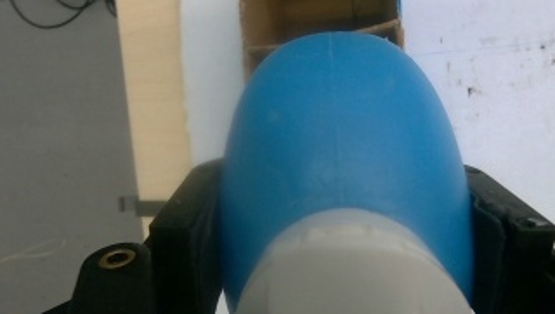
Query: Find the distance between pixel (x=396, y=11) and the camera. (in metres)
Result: around 0.227m
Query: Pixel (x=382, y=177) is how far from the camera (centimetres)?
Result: around 7.7cm
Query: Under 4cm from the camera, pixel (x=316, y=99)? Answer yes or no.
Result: no
